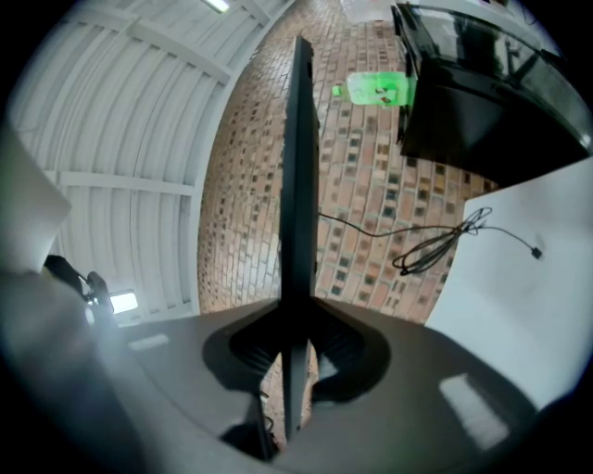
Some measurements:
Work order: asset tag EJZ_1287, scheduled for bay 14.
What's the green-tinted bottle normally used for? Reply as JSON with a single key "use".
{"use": "holding liquid"}

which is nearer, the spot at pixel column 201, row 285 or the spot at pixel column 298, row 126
The spot at pixel column 298, row 126

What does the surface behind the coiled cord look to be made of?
It looks like it's made of bricks.

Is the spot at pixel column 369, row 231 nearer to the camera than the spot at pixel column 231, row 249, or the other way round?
The spot at pixel column 369, row 231

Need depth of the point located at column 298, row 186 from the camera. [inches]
3.4 in

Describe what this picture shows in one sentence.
A fisheye wrist-camera view, turned sideways, shows a thin black panel in front of a brick wall, with a bundled black cable, a green-tinted bottle, a dark glossy box-like object and a white slatted surface around it.

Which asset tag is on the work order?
The asset tag is EJZ_1287.

